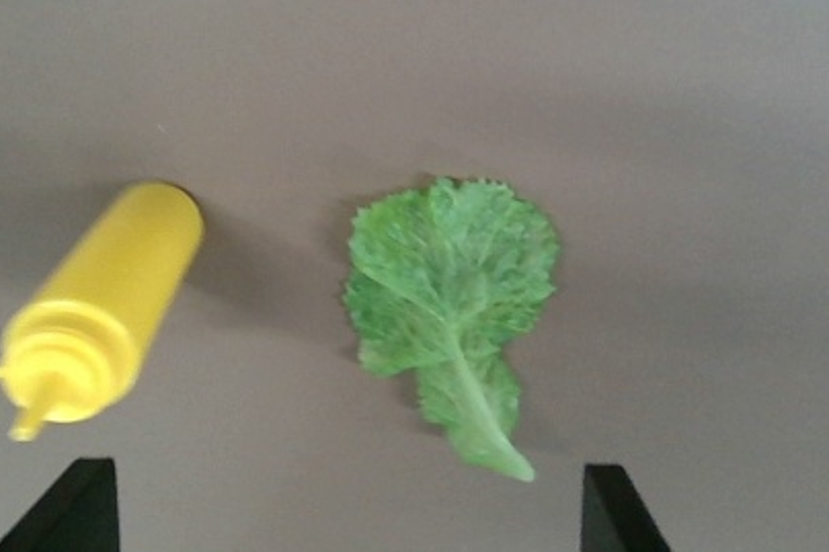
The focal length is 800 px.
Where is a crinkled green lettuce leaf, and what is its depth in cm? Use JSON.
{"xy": [452, 290], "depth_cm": 41.0}
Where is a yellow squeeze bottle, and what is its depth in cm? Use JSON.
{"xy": [107, 304], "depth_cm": 28.7}
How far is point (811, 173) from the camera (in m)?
0.417
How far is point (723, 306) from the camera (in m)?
0.440
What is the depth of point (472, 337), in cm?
42.3
